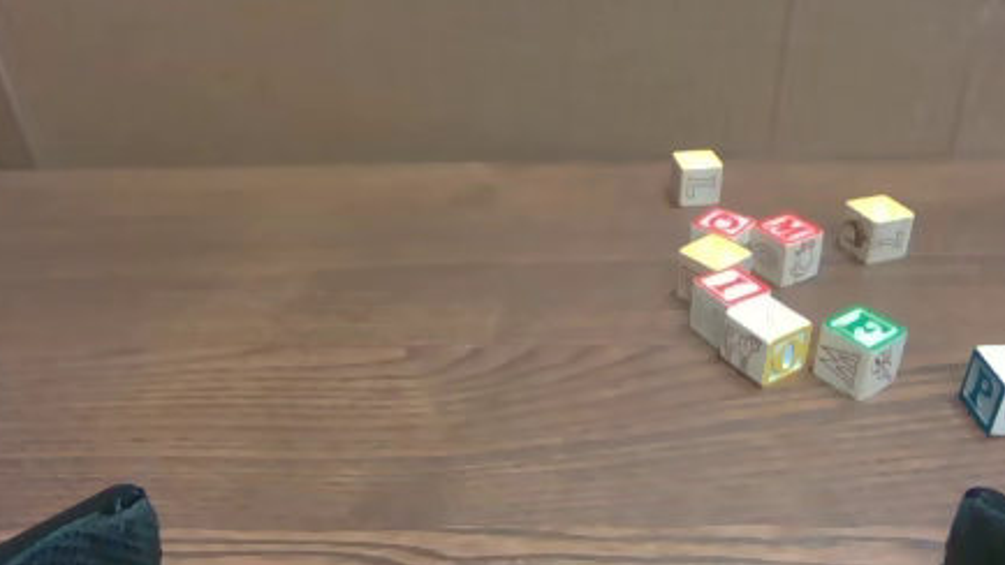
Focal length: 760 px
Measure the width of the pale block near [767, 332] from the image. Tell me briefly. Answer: 45 mm
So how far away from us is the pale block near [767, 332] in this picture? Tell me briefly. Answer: 358 mm or so.
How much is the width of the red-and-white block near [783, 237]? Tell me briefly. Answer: 40 mm, roughly.
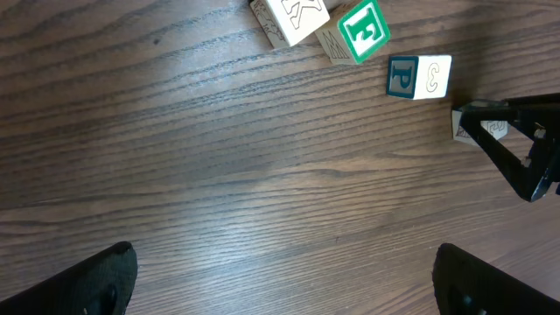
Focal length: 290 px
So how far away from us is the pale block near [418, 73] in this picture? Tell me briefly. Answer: 194 mm or so.
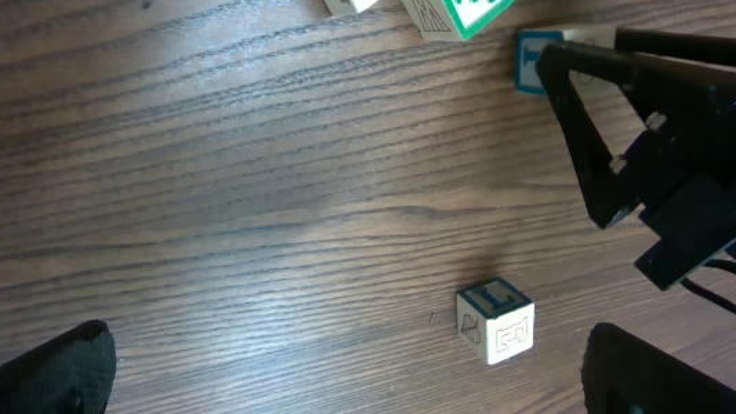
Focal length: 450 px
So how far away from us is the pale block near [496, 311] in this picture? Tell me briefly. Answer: 234 mm or so.
